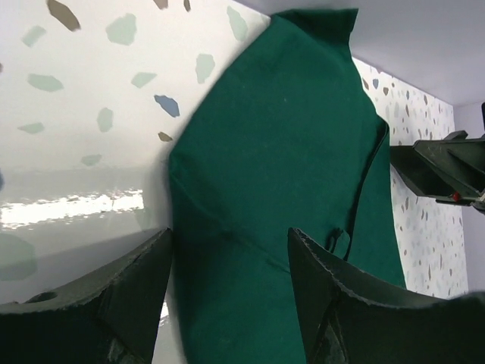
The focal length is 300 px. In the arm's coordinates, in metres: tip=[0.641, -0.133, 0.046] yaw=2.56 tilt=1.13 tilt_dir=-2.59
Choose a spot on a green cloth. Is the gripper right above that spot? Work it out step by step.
Green cloth: at (271, 157)
Spot straight below the gripper: (205, 232)
Error right in the image ≈ 0.055 m
Error up in the image ≈ 0.051 m
Image right, in the arm's axes = (cos(yaw), sin(yaw)) = (cos(2.56), sin(2.56)) = (-0.836, 0.549)
Image up, in the arm's axes = (-sin(yaw), cos(yaw)) = (-0.549, -0.836)
Move = error right × image right + error up × image up = 0.055 × (-0.836, 0.549) + 0.051 × (-0.549, -0.836) = (-0.074, -0.012) m
Goal = tip + move = (0.641, -0.133) + (-0.074, -0.012) = (0.567, -0.145) m
Distance to move = √((-0.074)² + (-0.012)²) = 0.075 m
Lined up (within 0.02 m)? 0.075 ≥ 0.02, so no
